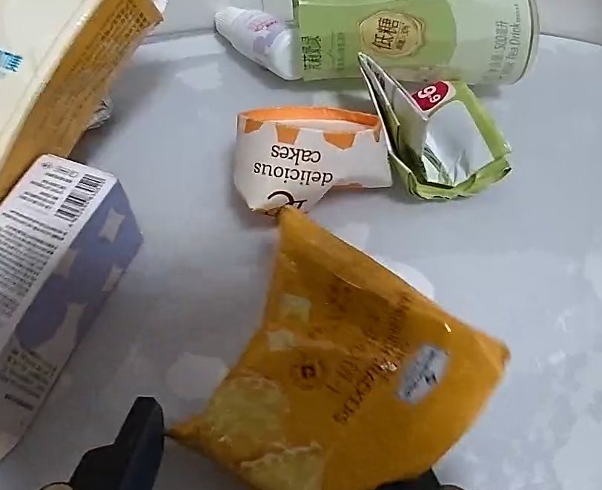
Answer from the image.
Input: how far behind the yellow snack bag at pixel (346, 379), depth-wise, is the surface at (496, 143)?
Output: 6.2 centimeters
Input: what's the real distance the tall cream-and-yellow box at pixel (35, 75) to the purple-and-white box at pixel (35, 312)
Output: 6.6 centimeters
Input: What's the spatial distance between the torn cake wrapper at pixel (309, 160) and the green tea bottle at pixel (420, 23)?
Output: 7.0 centimeters
